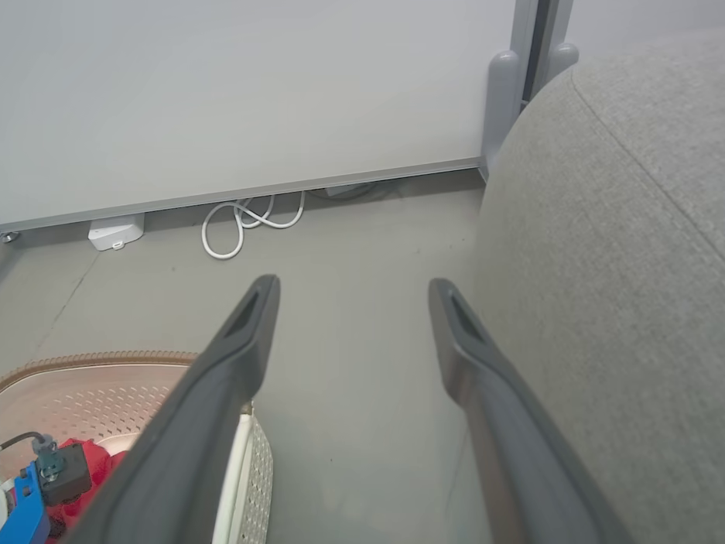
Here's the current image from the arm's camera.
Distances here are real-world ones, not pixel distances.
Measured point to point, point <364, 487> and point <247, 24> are 56.7 cm apart.
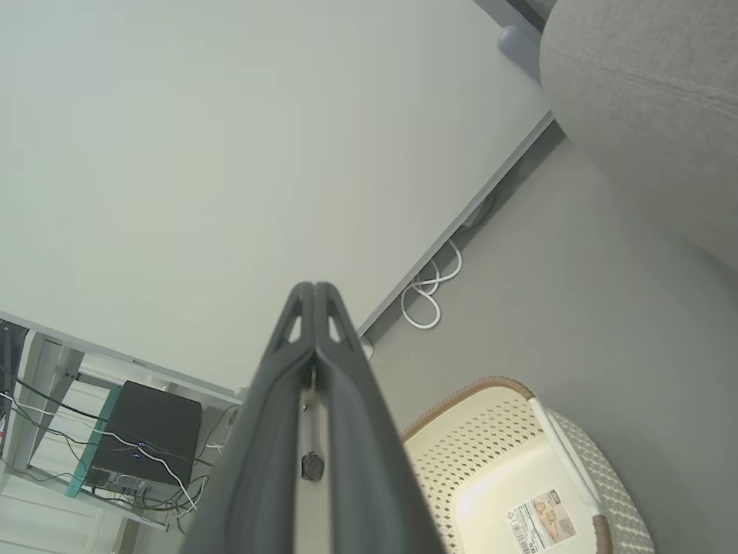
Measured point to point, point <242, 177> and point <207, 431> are 170.3 cm apart.
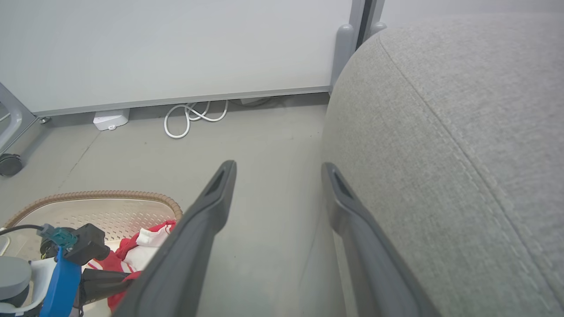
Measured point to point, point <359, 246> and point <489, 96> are 14.4 cm apart.
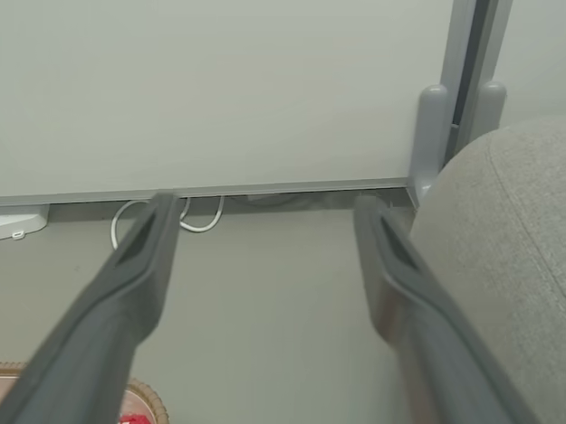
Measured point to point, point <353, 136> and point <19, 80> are 49.2 cm apart.
